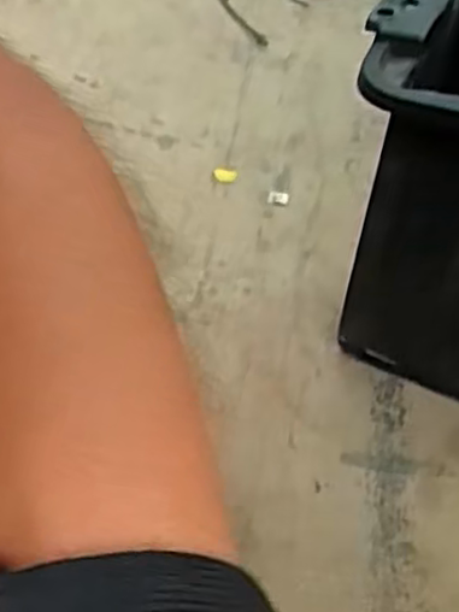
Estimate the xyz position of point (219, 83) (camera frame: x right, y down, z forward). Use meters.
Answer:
(-0.013, -0.290, 1.090)

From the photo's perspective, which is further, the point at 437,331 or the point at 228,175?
the point at 228,175

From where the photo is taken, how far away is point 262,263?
89.1cm

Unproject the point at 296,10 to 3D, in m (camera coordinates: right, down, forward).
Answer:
(0.089, -0.396, 1.130)

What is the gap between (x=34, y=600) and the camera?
135 mm

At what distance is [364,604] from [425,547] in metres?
0.07

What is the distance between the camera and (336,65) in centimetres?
102.3

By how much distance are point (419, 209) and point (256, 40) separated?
55.1 cm

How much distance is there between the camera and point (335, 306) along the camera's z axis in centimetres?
83.0

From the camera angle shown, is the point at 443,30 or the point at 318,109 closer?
the point at 443,30

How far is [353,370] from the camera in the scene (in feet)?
2.56

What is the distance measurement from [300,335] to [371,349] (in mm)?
96

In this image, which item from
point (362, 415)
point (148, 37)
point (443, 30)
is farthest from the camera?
point (148, 37)

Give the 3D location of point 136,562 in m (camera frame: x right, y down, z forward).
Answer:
(-0.016, 0.044, 0.143)

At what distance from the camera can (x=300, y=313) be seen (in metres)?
0.84

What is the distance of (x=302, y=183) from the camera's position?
0.93 m

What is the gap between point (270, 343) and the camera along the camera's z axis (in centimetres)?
80.2

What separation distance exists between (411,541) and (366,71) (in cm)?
35.9

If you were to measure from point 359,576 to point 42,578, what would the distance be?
0.55m

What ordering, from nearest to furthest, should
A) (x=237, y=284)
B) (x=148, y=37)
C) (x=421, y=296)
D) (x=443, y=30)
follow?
(x=443, y=30) → (x=421, y=296) → (x=237, y=284) → (x=148, y=37)

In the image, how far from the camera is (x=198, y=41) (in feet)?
3.73

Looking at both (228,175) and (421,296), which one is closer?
(421,296)

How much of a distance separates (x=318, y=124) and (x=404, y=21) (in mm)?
381
